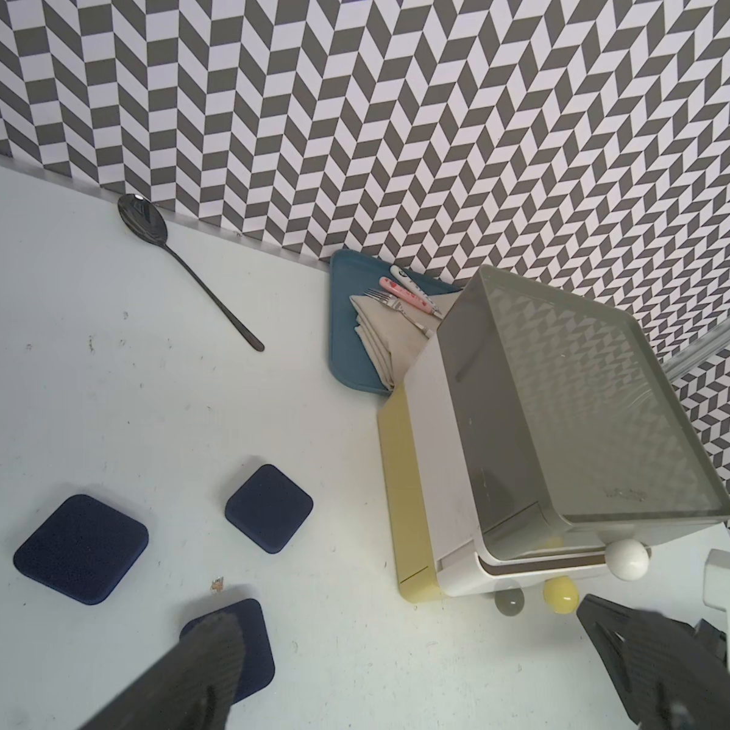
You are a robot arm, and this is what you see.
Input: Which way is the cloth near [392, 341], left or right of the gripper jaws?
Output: left
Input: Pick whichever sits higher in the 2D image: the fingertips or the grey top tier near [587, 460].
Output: the grey top tier near [587, 460]
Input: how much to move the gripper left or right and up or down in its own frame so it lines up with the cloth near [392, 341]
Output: 2.4 cm to the left, 8.8 cm down
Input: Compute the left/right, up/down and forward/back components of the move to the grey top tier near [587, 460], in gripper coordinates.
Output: 11.9 cm to the right, 7.9 cm down, 17.0 cm forward
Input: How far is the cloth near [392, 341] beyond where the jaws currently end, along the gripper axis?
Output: ~41.3 cm
